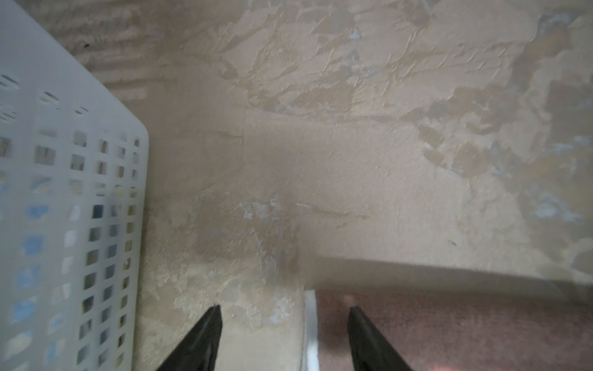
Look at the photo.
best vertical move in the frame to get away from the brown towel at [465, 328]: up
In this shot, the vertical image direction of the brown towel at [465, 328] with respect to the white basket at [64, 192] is down.
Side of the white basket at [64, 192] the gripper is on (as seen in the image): right
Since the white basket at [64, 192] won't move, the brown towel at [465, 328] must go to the left in the image to meet it.
